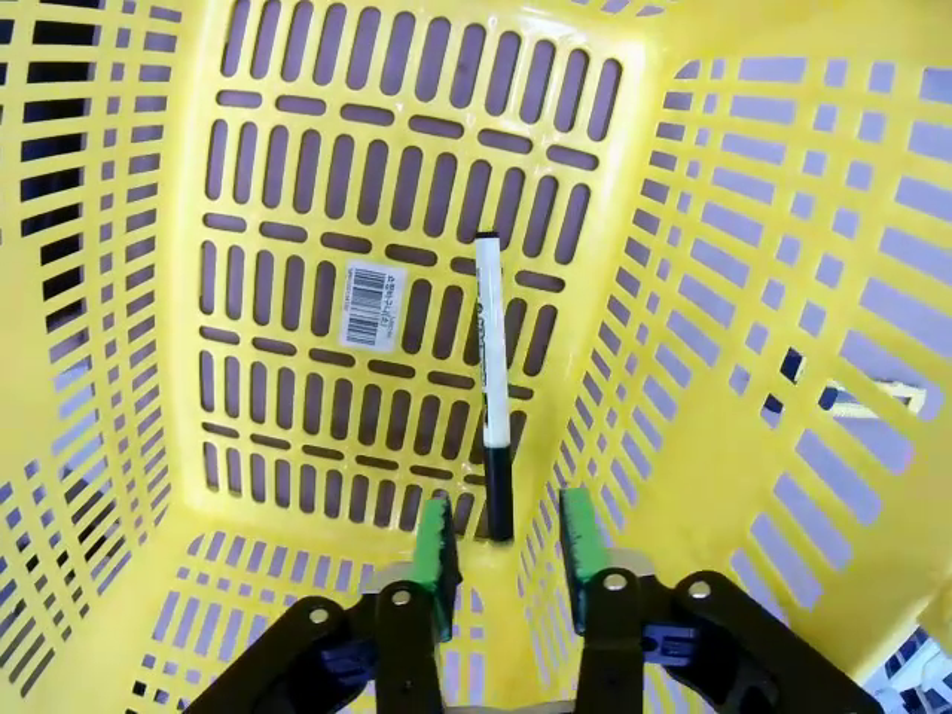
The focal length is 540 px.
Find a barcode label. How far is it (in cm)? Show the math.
Location: (368, 301)
Endpoints: (344, 302), (398, 310)
Size in the image = sqrt((398 - 344)^2 + (310 - 302)^2) = 55 px
Real size: about 2.4 cm
Depth = focal length * real size / size in the image = 540 * 2.4 / 55 = 23.6 cm
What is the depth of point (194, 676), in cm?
19.7
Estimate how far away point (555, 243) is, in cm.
21.9
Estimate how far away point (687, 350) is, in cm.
16.8
